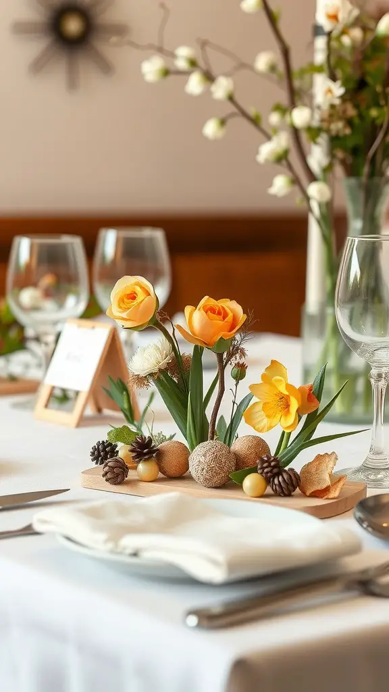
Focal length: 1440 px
Operator: Tell me how far into the scene the wine glass seen at (46,284) sits, measured from the camera. Give it in inches. Leave out the unit.
Robot: 64.4
Operator: Please report the distance between the lens and the white plate. Give it in inches. Leave out the unit.
Robot: 40.9
Operator: How far is the wooden place card holder from me, looking through this camera, in inches? Leave out the unit.
Robot: 59.8
Operator: Which of the white linen seen at (198,537) and the dried orange peel is at the front, depth-wise?
Robot: white linen
Operator: What's the depth to the textured beige sphere seen at (212,463), in inches? Leave out the unit.
Robot: 44.3
Operator: need distance the wine glass seen at (46,284) to the wooden place card holder seen at (84,371)
Give it in inches. Leave out the unit.
Robot: 6.3
Operator: So how much further back is the point at (24,261) than the point at (277,414), then, in inches? Leave out the unit.
Robot: 20.3
Operator: Has the point at (319,354) got more than 30 in of space between it and the camera? Answer yes or no.
Robot: yes
